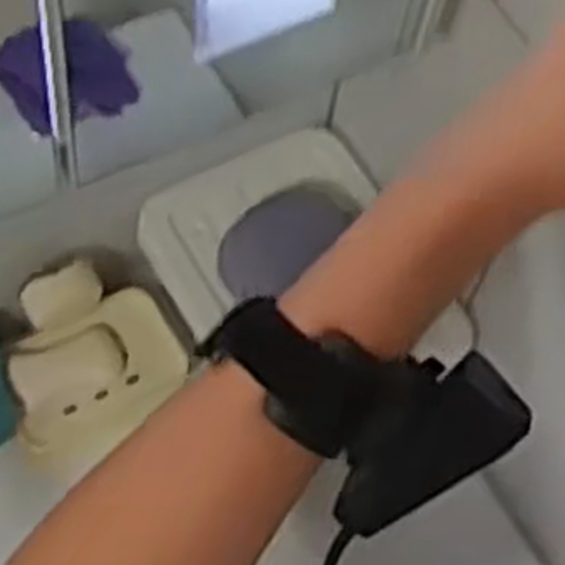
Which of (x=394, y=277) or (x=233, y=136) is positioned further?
(x=233, y=136)

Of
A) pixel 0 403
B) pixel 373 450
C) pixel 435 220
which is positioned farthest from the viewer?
pixel 0 403

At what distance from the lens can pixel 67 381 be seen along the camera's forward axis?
870 millimetres

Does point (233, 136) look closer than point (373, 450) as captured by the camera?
No

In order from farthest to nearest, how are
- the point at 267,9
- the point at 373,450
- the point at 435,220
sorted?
the point at 267,9, the point at 373,450, the point at 435,220

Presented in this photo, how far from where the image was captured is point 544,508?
2.659 feet

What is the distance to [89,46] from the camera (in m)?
1.03

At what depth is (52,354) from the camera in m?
0.86

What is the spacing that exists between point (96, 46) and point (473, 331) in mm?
421

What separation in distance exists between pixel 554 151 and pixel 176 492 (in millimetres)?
150

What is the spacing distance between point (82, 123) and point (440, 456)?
0.72m

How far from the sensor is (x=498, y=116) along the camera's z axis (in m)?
0.34

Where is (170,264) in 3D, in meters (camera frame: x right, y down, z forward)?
(-0.080, -0.013, 0.873)

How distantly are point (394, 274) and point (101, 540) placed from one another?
0.405 feet

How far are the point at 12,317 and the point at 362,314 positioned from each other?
580 millimetres

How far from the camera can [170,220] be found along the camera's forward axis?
2.843ft

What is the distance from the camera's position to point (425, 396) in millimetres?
410

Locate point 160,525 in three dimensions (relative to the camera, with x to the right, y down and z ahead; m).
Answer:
(-0.038, 0.075, 0.377)

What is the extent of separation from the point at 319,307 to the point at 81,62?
0.72 meters

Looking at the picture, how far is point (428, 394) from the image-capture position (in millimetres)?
410

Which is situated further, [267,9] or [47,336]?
[47,336]

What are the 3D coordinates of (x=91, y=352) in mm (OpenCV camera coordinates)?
(-137, 51, 873)

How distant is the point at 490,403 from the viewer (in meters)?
0.40
